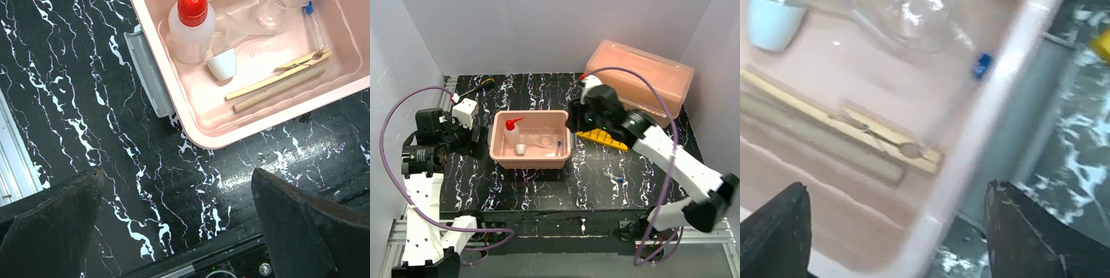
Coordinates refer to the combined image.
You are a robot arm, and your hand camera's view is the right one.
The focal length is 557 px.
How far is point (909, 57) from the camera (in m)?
0.420
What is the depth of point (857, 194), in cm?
42.4
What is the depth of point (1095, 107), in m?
0.386
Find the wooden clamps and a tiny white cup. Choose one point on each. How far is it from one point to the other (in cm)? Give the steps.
Wooden clamps: pixel (872, 137), depth ≈ 41.5 cm
Tiny white cup: pixel (772, 19), depth ≈ 41.4 cm
Difference across the image ≈ 11.5 cm
Depth difference = 41.5 − 41.4 = 0.1 cm
Straight-line distance = √(difference across the image² + depth difference²) = √(11.5² + 0.1²) = 11.5 cm
